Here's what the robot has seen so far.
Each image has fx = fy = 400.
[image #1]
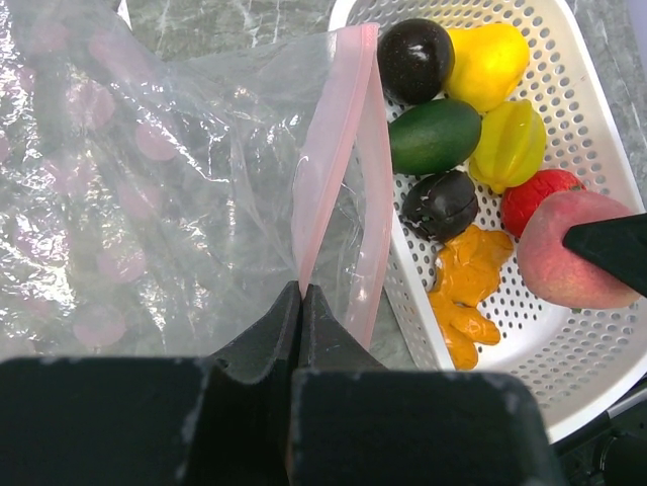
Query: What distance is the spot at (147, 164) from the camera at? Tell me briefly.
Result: Close to 28.0 centimeters.
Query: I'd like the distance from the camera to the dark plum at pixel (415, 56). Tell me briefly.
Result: The camera is 30.5 centimeters from the dark plum at pixel (415, 56).
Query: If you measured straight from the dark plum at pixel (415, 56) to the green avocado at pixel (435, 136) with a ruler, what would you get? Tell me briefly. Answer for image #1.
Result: They're about 6.4 centimeters apart.
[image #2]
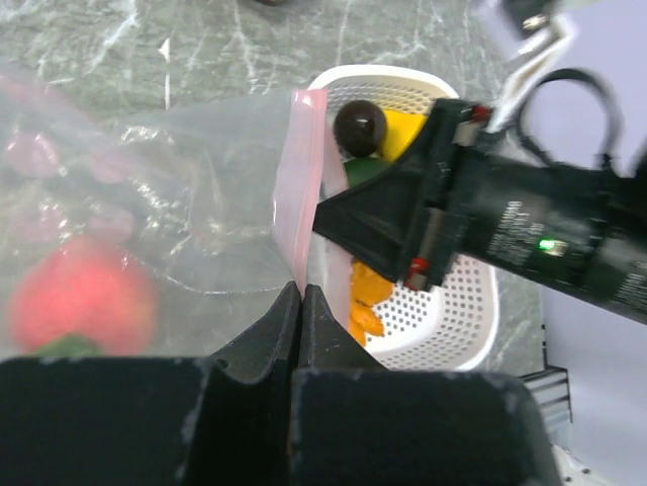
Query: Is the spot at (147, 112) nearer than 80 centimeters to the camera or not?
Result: yes
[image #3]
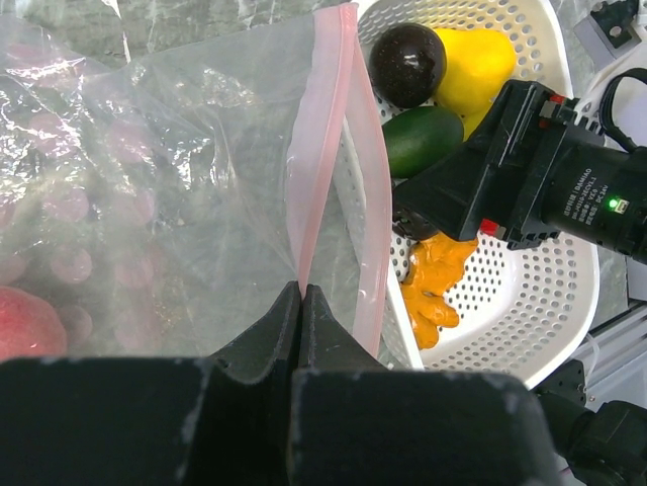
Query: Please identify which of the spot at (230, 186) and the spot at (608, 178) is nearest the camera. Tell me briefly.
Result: Going with the spot at (608, 178).
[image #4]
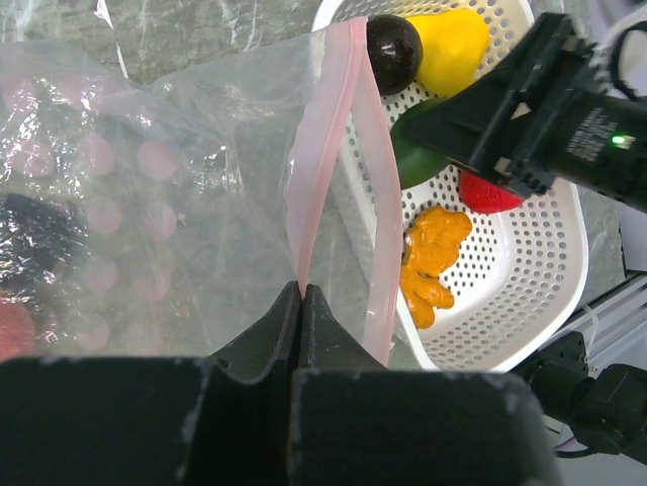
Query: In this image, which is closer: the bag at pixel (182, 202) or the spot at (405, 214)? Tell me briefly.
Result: Pretty sure it's the bag at pixel (182, 202).
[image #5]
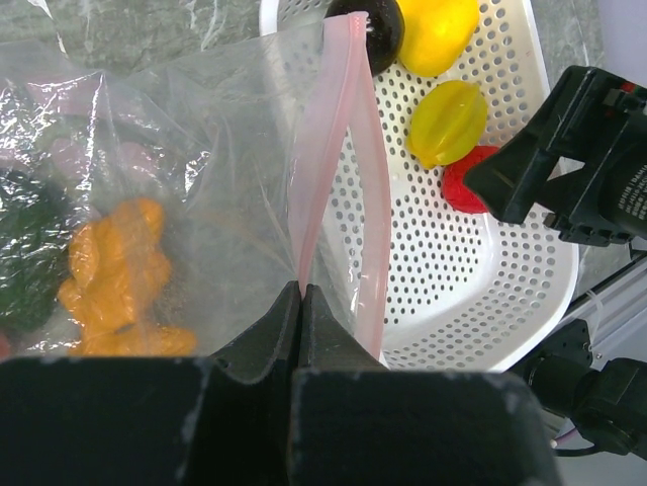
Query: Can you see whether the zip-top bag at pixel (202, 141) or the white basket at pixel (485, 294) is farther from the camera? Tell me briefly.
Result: The white basket is farther.
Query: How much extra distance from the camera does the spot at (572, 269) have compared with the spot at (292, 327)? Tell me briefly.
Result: Estimated 28.2 centimeters.
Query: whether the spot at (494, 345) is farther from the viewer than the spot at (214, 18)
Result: yes
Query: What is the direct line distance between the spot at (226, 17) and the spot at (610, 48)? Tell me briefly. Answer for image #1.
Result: Approximately 47.1 centimeters.
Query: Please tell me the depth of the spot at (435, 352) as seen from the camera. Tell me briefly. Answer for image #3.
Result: Around 41.2 centimeters.
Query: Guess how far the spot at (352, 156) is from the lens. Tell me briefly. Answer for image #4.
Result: Depth: 28.7 centimeters.
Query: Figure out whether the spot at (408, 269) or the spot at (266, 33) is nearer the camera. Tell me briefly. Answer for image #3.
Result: Should be the spot at (266, 33).
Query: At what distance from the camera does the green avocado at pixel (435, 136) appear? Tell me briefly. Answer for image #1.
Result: The depth is 30.4 centimeters.
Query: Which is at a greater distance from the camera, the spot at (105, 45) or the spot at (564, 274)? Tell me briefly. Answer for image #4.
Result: The spot at (564, 274).
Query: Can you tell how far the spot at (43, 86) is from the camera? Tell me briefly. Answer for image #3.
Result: Estimated at 25.9 centimeters.
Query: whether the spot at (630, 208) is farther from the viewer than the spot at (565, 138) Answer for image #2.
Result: no
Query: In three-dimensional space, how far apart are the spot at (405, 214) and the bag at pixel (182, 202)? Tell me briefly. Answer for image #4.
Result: My estimate is 21.9 centimeters.
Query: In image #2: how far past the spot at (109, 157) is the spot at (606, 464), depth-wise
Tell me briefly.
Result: My estimate is 26.4 centimeters.
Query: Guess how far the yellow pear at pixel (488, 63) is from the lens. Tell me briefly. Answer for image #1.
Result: It's 32.4 centimeters away.
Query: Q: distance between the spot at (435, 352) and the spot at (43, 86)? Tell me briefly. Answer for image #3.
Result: I'd say 40.2 centimeters.
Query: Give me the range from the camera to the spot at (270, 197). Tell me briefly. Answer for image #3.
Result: Somewhere near 33.1 centimeters.
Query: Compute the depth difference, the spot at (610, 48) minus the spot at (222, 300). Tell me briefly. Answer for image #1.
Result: Approximately 19.7 centimeters.
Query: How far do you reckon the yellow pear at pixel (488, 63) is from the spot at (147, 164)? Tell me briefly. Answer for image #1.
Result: My estimate is 28.1 centimeters.
